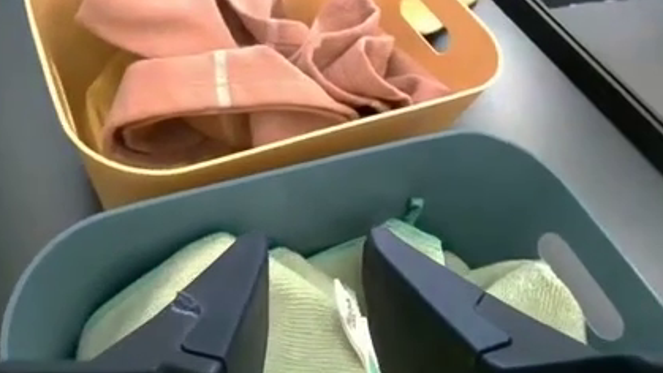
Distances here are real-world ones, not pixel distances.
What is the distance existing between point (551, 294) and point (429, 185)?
94mm

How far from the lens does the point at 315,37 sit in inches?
13.23

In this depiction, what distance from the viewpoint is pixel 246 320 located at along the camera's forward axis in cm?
6.7

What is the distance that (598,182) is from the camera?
488 mm

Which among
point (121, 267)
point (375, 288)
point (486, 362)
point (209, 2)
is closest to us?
point (486, 362)

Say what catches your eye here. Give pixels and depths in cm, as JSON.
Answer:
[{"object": "white label", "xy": [352, 337], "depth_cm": 22.1}]

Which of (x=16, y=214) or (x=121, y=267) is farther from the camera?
(x=16, y=214)

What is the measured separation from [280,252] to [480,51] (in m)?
0.202

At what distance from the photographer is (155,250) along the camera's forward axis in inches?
9.55

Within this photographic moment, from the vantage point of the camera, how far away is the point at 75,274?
0.690 ft

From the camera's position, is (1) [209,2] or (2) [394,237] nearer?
(2) [394,237]

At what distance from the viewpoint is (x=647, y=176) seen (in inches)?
20.01

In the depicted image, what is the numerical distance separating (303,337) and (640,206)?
384 millimetres

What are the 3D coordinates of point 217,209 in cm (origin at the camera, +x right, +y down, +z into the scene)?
(-5.5, 1.1, 24.5)

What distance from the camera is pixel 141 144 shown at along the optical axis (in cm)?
31.9

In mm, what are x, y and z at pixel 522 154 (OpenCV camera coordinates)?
(107, -19, 303)

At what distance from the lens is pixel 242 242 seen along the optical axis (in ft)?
0.308

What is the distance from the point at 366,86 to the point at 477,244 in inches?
4.78
